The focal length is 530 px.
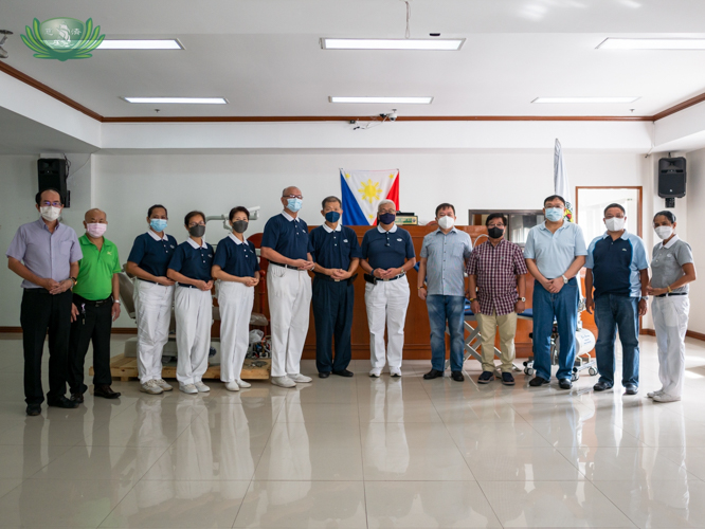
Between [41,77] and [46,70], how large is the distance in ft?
1.19

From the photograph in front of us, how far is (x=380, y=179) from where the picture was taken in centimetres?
848

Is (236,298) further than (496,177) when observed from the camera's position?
No

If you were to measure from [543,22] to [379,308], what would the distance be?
114 inches

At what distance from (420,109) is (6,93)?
533cm

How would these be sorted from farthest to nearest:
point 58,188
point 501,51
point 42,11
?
point 58,188 > point 501,51 > point 42,11

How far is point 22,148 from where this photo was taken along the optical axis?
8250mm

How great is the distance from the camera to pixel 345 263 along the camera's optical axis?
17.6 ft

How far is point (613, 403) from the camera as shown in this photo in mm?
4328

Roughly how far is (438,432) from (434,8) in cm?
302

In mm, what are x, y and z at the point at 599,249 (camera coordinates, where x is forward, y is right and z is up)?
(4801, 2250, 140)

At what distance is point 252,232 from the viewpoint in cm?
884

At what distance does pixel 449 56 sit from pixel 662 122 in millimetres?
4334

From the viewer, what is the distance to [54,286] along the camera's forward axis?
395 cm

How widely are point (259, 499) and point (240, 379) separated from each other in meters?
2.55

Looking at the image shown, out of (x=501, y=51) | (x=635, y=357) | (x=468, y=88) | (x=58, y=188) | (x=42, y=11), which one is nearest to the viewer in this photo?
(x=42, y=11)

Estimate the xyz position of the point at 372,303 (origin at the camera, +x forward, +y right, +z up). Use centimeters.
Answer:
(536, 20, -39)

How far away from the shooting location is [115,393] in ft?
14.8

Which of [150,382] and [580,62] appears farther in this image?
[580,62]

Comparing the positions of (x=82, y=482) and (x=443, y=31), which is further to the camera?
(x=443, y=31)

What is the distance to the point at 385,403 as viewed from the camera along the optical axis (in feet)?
14.3

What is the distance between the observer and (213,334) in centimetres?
582

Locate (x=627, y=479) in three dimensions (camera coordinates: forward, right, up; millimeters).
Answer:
(2775, 1445, -1134)
